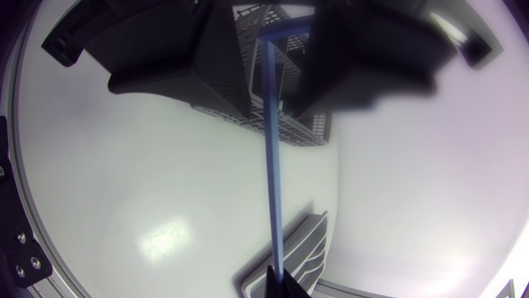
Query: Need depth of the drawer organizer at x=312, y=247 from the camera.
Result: Approximately 514 millimetres.
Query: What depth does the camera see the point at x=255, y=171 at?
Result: Approximately 359 millimetres.
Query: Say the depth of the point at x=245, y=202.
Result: Approximately 344 millimetres.
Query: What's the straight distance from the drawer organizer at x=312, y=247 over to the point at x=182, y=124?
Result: Approximately 483 millimetres.
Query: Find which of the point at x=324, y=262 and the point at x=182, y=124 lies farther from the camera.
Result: The point at x=324, y=262.
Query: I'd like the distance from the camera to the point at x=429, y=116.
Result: Approximately 503 millimetres.
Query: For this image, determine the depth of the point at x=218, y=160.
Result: Approximately 285 millimetres.
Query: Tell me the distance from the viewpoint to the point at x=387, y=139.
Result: Approximately 638 millimetres.
